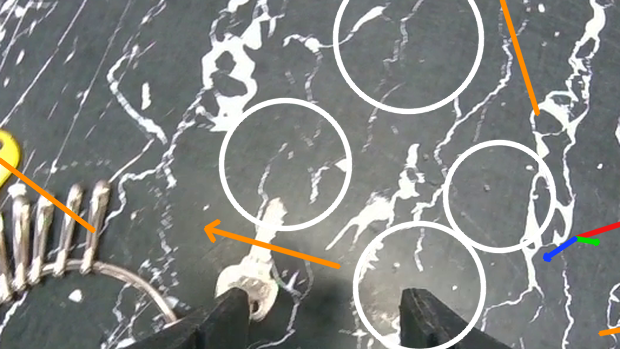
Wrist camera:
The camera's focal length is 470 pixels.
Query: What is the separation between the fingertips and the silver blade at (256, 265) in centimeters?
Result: 6.1 cm
